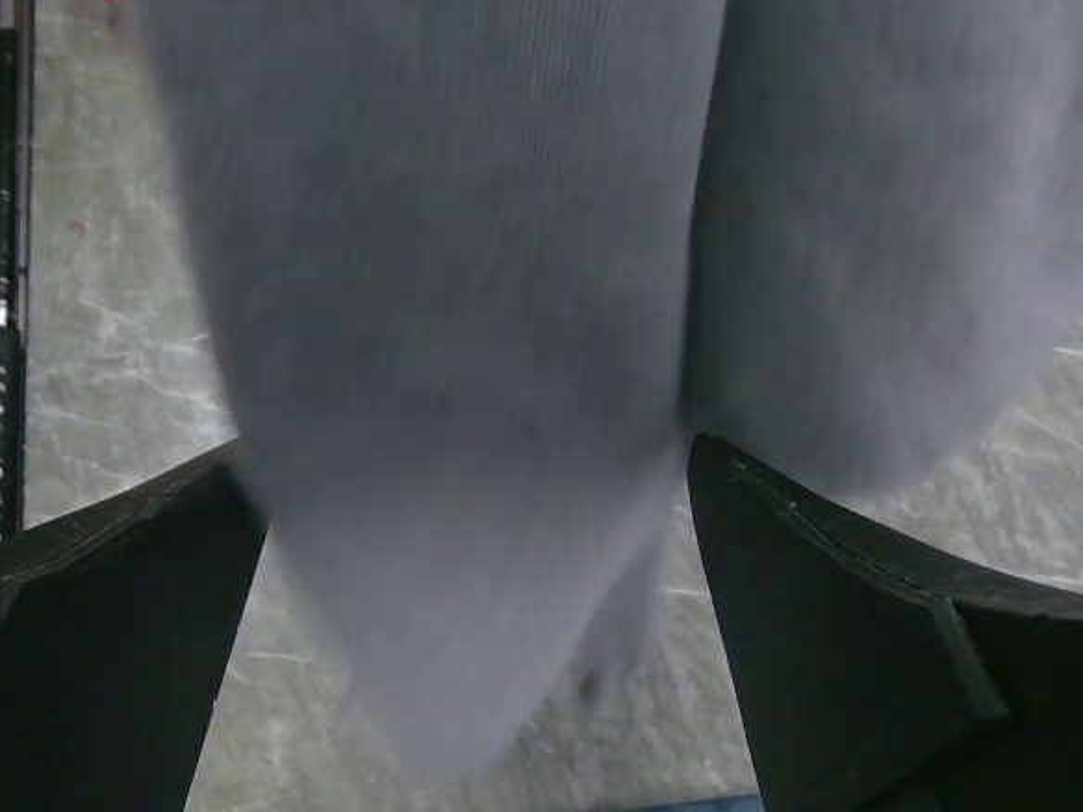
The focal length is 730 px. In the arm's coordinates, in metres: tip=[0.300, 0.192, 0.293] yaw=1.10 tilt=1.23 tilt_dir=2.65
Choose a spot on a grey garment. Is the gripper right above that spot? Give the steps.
Grey garment: at (438, 121)
Where the gripper would land: (477, 453)
Gap right in the picture: about -0.007 m
Gap up in the picture: about 0.033 m
Picture right, in the arm's axes = (cos(yaw), sin(yaw)) = (cos(1.10), sin(1.10)) = (0.454, 0.891)
Picture up, in the arm's axes = (-sin(yaw), cos(yaw)) = (-0.891, 0.454)
Move = gap right * picture right + gap up * picture up = -0.007 * (0.454, 0.891) + 0.033 * (-0.891, 0.454) = (-0.033, 0.009) m
Goal = tip + move = (0.300, 0.192) + (-0.033, 0.009) = (0.267, 0.201) m
Distance to move = sqrt((-0.033)^2 + 0.009^2) = 0.034 m
Lined up (within 0.02 m)? 0.034 >= 0.02, so no
